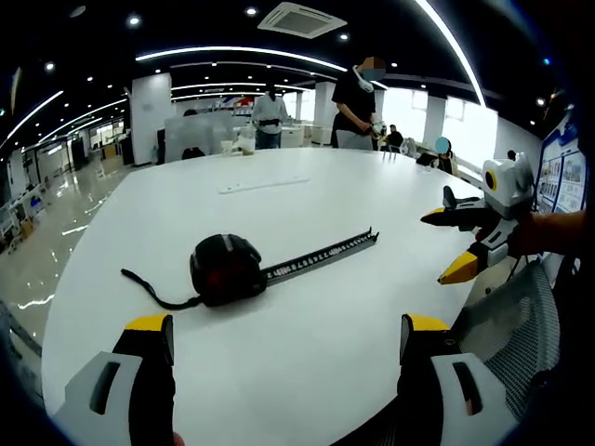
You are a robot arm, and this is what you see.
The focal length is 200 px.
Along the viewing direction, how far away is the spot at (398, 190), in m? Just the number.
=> 0.680
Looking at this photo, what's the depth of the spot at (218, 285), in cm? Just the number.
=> 20.5
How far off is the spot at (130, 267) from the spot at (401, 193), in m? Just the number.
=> 0.834
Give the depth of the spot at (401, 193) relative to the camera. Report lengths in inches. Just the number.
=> 26.0
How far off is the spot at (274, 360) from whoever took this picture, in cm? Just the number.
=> 17.8
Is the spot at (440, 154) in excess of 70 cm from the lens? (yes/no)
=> Yes.
